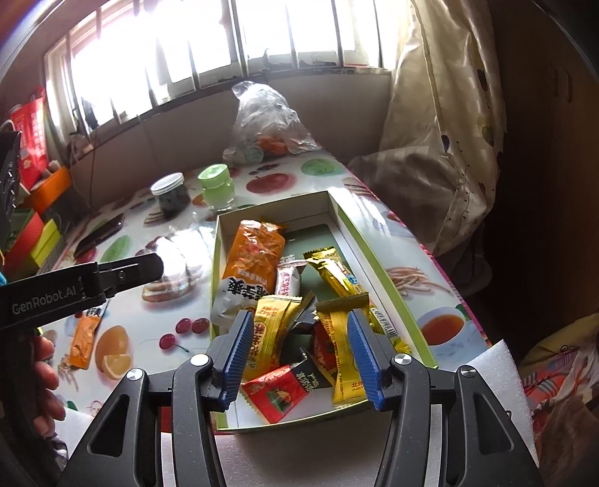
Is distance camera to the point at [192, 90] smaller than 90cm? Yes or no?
yes

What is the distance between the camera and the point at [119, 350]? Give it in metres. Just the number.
0.188

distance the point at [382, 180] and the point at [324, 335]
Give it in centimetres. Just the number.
53.2

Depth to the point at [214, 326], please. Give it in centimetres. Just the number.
16.9

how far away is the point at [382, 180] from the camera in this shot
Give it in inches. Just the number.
22.6

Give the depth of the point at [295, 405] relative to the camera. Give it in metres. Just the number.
0.137

